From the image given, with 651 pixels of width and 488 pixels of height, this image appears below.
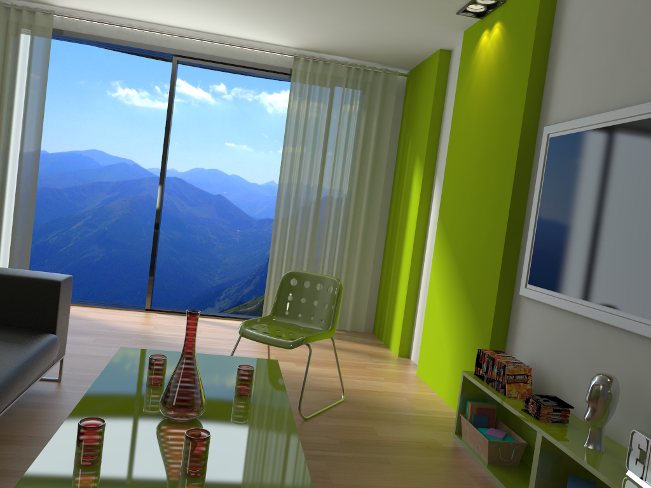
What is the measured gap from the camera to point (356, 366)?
14.3 ft

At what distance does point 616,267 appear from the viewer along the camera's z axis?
7.82ft

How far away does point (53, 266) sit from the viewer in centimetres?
1059

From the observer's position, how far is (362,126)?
5.44 meters

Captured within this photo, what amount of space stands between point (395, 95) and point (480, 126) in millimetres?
2005

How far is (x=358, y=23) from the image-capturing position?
436 cm

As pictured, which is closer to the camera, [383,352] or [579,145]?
[579,145]

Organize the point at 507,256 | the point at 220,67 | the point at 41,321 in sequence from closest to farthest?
1. the point at 41,321
2. the point at 507,256
3. the point at 220,67

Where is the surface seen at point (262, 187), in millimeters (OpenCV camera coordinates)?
(-1284, -1167, 11559)

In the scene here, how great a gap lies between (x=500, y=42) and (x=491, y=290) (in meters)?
1.58

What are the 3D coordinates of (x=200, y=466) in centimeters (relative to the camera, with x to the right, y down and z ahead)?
(-36, 65, 165)

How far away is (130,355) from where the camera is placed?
2.75 m

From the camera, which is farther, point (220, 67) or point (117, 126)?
point (117, 126)

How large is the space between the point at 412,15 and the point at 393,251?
2.15 m

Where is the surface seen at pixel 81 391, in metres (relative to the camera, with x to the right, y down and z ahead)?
(-1.36, 0.82, 3.13)

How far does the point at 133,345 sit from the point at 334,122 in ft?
8.93

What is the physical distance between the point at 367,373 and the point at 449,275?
971 mm

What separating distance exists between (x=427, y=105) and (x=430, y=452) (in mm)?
3021

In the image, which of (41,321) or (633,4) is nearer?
(633,4)

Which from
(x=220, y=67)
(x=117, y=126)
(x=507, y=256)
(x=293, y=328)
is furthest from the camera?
(x=117, y=126)

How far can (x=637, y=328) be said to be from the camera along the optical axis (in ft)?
7.30

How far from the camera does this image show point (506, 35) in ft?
11.5

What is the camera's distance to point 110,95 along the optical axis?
10.7 m
